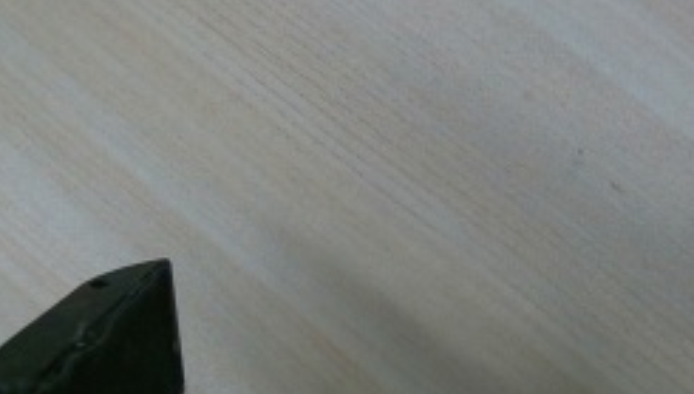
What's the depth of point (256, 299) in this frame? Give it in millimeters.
About 132 mm from the camera.
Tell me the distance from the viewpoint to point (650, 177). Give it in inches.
4.9 in or so.
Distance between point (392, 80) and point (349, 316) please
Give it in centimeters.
It comes to 5.2 cm.
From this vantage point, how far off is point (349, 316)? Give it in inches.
5.1 in, roughly.
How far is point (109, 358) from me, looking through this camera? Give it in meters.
I'd say 0.075 m.
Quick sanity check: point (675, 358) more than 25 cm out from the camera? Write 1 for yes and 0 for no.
0
